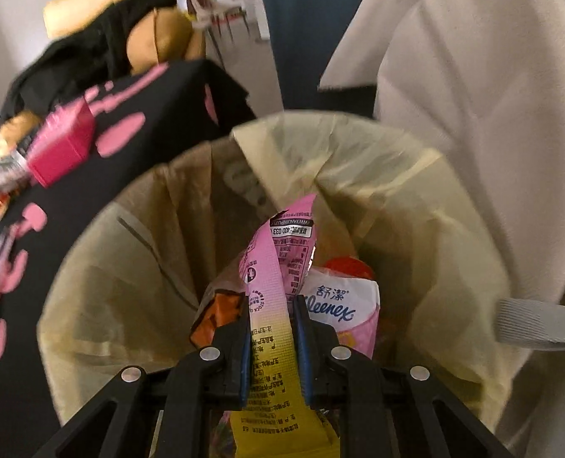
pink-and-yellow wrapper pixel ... 272,327
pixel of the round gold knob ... no round gold knob in this image
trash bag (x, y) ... 113,277
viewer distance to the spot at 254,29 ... 2559 mm
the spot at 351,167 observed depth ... 136 mm
